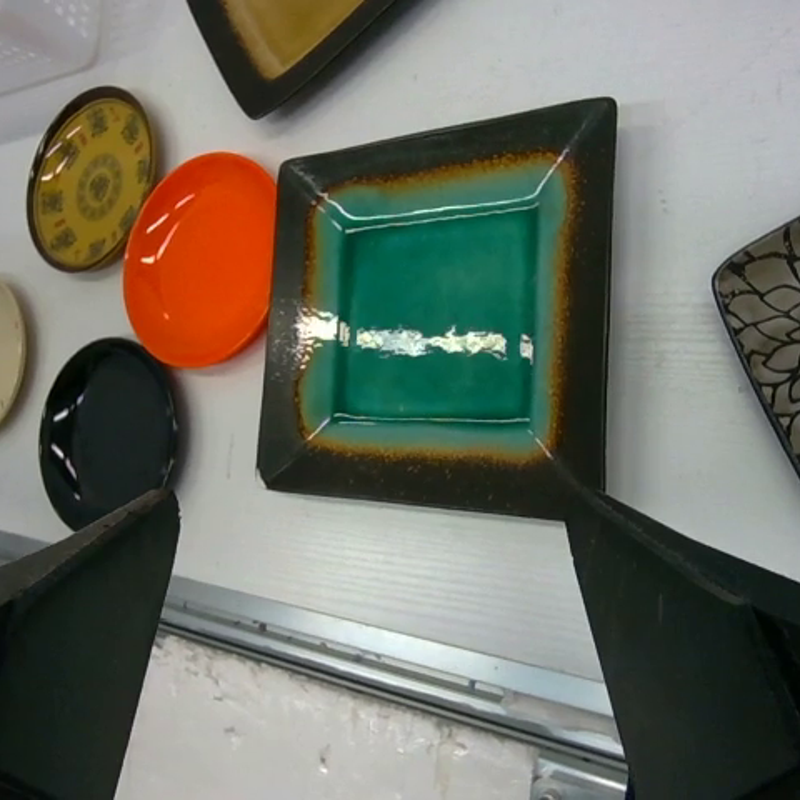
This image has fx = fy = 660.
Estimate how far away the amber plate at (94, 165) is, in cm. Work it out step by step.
Physical size ≈ 14.9 cm
Opposite edges: (50, 263), (129, 94)
Size in pixels = √((129 − 50)² + (263 − 94)²) = 187 px
Distance = focal length × physical size ÷ size in pixels = 660 × 14.9 ÷ 187 = 52.6 cm
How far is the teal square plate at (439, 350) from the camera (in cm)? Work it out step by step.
Physical size ≈ 20.6 cm
Opposite edges: (429, 504), (443, 130)
Size in pixels = √((443 − 429)² + (504 − 130)²) = 374 px
Distance = focal length × physical size ÷ size in pixels = 660 × 20.6 ÷ 374 = 36.4 cm
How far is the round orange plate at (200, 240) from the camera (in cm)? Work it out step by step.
Physical size ≈ 14.9 cm
Opposite edges: (191, 368), (205, 155)
Size in pixels = √((205 − 191)² + (368 − 155)²) = 213 px
Distance = focal length × physical size ÷ size in pixels = 660 × 14.9 ÷ 213 = 46.2 cm
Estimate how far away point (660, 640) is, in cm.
10.2
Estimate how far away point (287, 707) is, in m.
0.395
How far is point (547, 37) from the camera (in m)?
0.359
